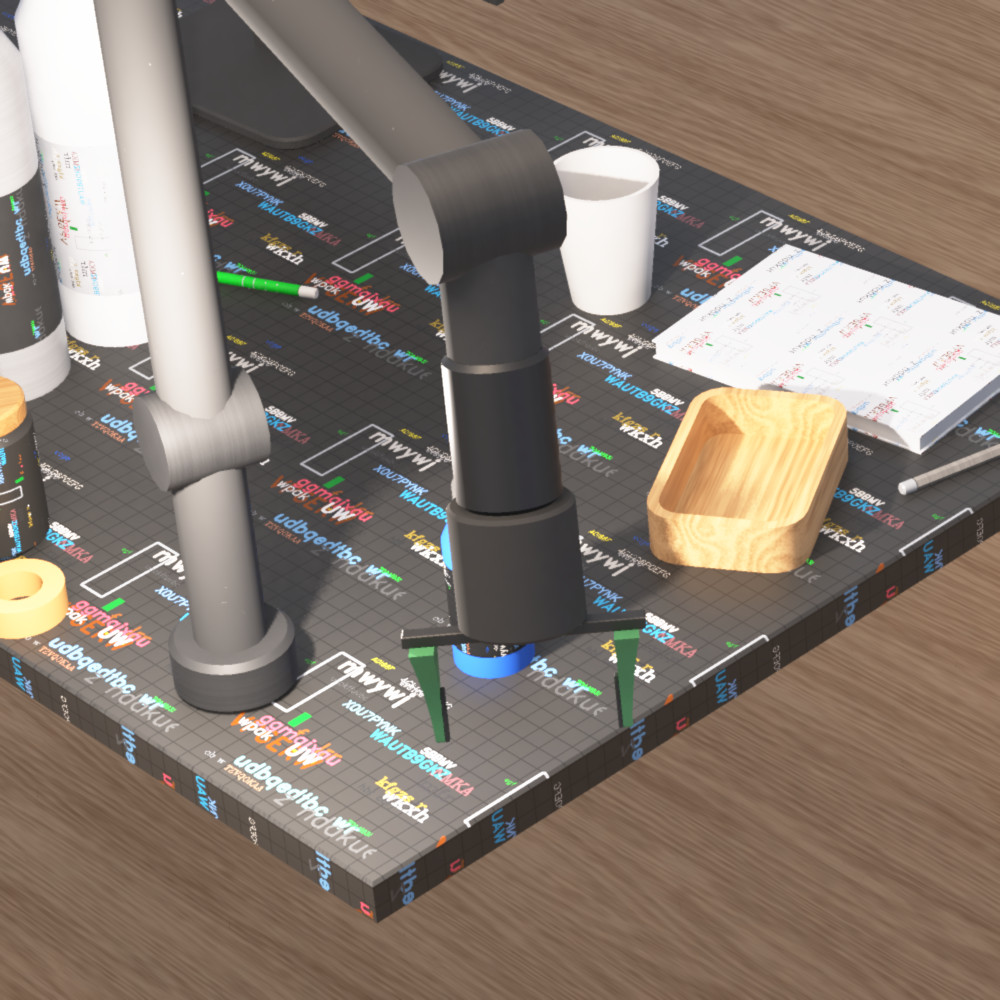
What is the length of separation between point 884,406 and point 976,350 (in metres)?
0.088

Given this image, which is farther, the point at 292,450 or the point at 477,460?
the point at 292,450

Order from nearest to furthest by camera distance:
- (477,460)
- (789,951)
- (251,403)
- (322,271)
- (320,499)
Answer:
(477,460) < (251,403) < (320,499) < (322,271) < (789,951)

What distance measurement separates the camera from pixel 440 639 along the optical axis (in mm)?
2071

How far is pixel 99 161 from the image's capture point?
9.397 feet

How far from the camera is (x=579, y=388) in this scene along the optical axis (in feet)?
9.351

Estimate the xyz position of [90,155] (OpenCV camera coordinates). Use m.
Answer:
(-0.270, -0.227, 2.862)

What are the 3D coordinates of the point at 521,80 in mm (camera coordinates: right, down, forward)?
(25, -487, 5040)

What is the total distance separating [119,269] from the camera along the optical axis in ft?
9.548

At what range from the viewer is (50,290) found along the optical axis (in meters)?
2.876

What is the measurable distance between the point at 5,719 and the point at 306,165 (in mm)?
1086

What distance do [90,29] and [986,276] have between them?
1938mm

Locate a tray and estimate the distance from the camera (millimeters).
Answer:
(748,480), 2737 millimeters

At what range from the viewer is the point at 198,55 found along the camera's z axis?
10.725ft

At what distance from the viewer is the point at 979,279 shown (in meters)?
4.584

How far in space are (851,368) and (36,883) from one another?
50.89 inches

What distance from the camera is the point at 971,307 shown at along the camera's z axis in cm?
286.8
